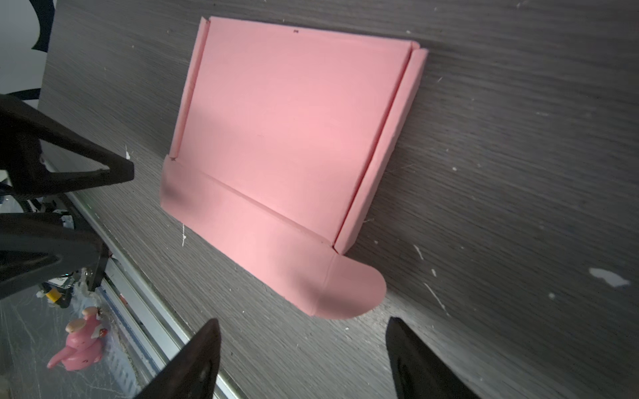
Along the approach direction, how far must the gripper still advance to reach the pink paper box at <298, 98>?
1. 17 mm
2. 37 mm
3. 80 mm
3
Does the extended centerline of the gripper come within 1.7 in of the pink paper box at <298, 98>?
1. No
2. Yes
1
